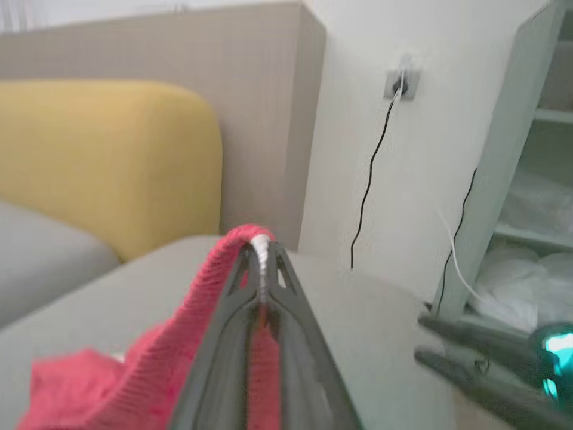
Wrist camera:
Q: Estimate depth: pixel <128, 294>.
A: 40.6cm or so.
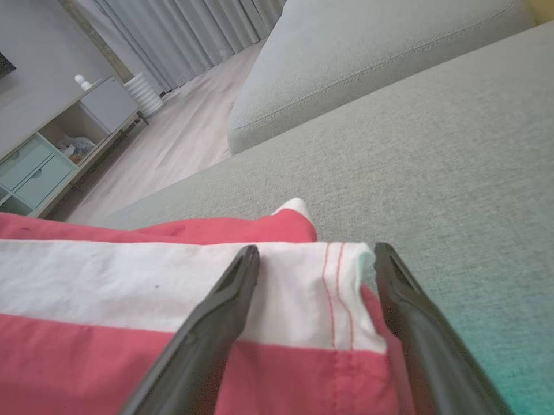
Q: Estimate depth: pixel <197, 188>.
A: 33.1cm or so.
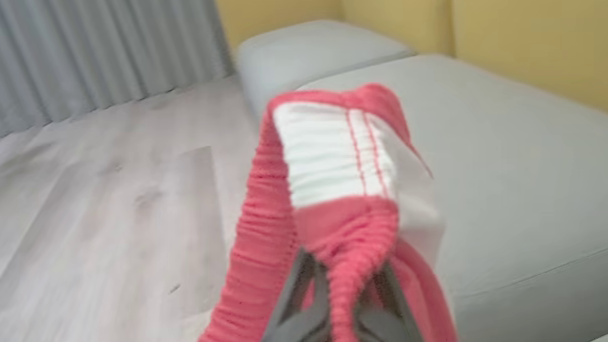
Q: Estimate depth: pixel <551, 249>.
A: 59.8cm or so.
